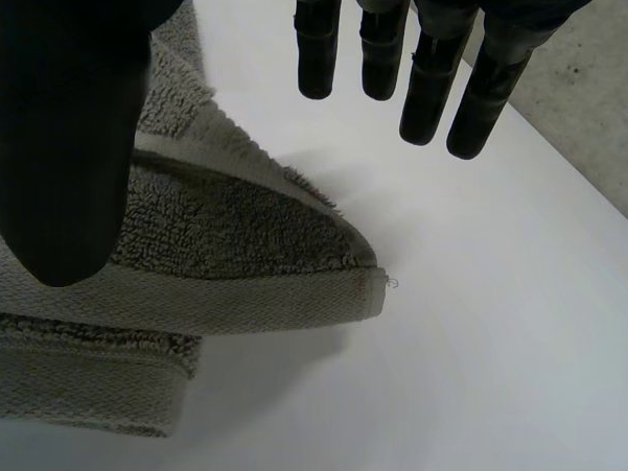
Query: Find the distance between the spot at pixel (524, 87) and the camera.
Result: From the lens, the spot at pixel (524, 87) is about 22 inches away.
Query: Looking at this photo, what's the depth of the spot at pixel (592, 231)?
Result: Judging by eye, the spot at pixel (592, 231) is 17 inches from the camera.
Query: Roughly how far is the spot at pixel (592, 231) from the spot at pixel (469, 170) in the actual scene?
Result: distance from the spot at pixel (592, 231) to the spot at pixel (469, 170) is roughly 7 inches
